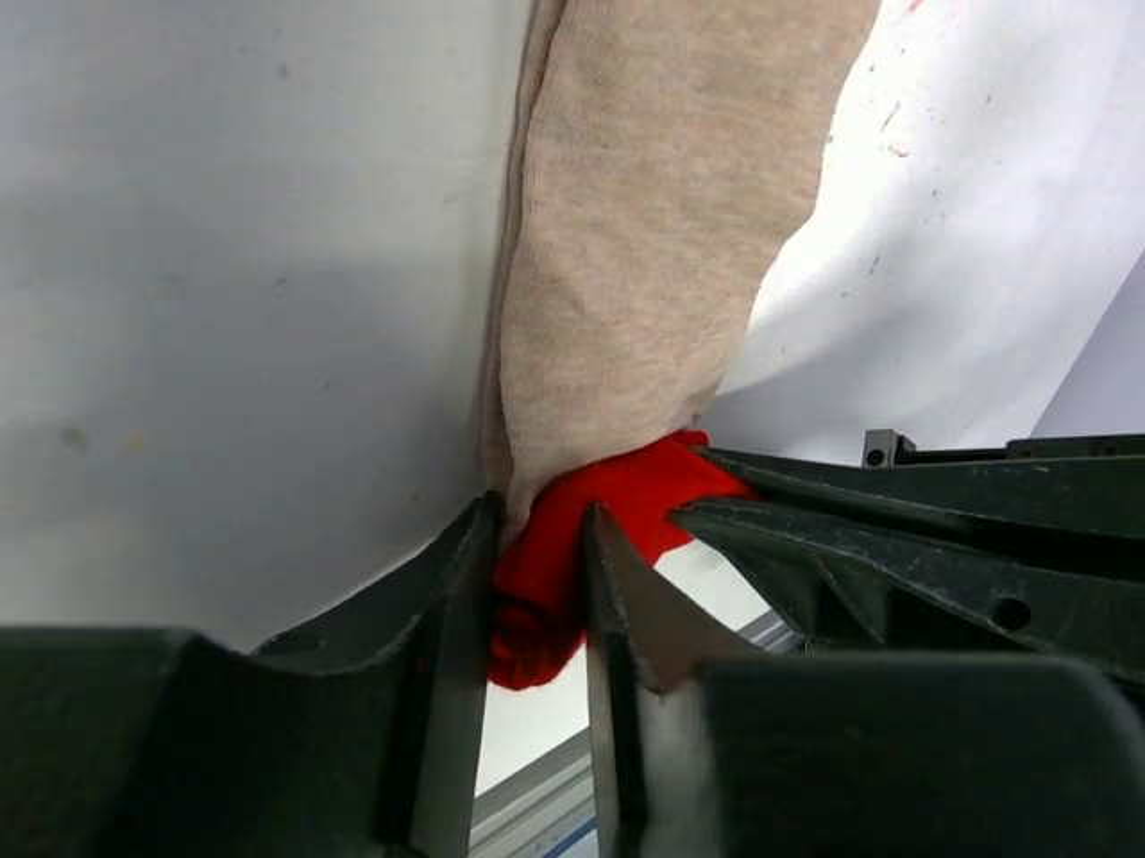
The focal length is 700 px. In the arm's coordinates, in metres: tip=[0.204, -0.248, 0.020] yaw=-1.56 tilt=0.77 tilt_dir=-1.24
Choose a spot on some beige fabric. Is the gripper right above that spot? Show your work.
Beige fabric: pixel (673, 117)
Going straight down, the gripper lands at: (542, 516)
Offset right in the picture ≈ 0.041 m
Offset up in the picture ≈ 0.073 m
Picture right, in the arm's axes = (cos(yaw), sin(yaw)) = (cos(-1.56), sin(-1.56)) = (0.011, -1.000)
Picture up, in the arm's axes = (-sin(yaw), cos(yaw)) = (1.000, 0.011)
Move = offset right · picture right + offset up · picture up = 0.041 · (0.011, -1.000) + 0.073 · (1.000, 0.011) = (0.073, -0.040) m
Target = tip + move = (0.204, -0.248) + (0.073, -0.040) = (0.277, -0.288) m
Length of the move = √(0.073² + (-0.040)²) = 0.083 m
Lined up (within 0.02 m)? 0.083 ≥ 0.02, so no
